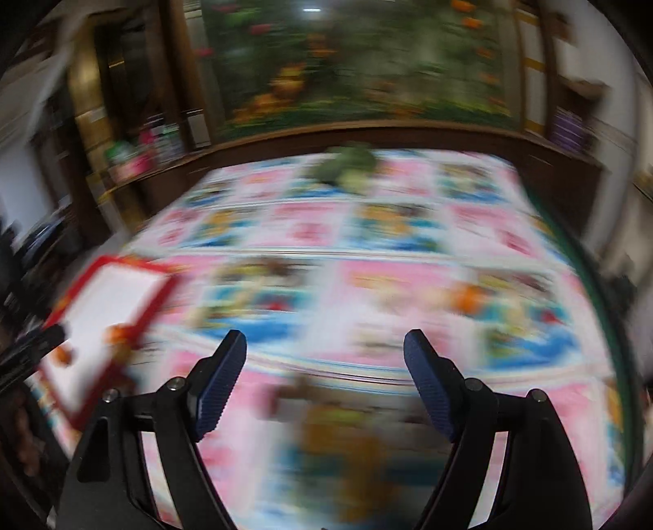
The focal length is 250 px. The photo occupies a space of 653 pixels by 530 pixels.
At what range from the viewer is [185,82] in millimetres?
1137

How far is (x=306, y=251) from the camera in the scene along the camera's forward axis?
318mm

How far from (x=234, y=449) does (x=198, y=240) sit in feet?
1.119

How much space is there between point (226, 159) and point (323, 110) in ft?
2.110

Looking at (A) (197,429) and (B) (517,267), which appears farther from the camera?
(B) (517,267)

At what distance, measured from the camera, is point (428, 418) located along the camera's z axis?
0.484 feet

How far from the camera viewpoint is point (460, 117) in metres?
0.954

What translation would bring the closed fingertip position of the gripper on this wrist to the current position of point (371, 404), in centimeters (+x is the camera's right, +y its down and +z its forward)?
(3.5, 6.5, 3.7)

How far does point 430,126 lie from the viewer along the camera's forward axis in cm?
97.4

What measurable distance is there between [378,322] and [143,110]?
8.059 feet

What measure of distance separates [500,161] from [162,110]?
84.25 inches

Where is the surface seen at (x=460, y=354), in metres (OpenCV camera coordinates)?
(0.115, 0.072, 0.180)

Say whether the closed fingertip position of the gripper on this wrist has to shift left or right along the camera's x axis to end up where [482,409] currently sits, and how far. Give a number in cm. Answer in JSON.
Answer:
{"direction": "right", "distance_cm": 4.7}

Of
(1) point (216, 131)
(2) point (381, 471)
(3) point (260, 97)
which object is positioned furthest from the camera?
(1) point (216, 131)

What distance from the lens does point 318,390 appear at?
181mm

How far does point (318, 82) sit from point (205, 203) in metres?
0.993

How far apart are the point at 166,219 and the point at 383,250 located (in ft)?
1.555

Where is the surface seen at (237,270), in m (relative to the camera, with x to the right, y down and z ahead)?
(-0.111, 0.003, 0.310)

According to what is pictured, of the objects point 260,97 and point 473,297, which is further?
point 260,97

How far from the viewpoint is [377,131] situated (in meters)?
1.060

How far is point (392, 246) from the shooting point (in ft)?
0.984

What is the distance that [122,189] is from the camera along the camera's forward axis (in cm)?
157.6

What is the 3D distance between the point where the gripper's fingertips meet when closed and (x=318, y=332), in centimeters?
9.8

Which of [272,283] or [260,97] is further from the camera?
[260,97]

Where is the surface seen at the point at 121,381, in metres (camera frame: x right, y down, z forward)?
(-0.230, 0.129, 0.195)

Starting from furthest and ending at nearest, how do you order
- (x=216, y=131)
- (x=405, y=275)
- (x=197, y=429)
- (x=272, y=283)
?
(x=216, y=131) → (x=272, y=283) → (x=405, y=275) → (x=197, y=429)

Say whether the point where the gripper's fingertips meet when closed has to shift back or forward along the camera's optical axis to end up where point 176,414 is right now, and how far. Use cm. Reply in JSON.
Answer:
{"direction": "back", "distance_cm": 7.4}
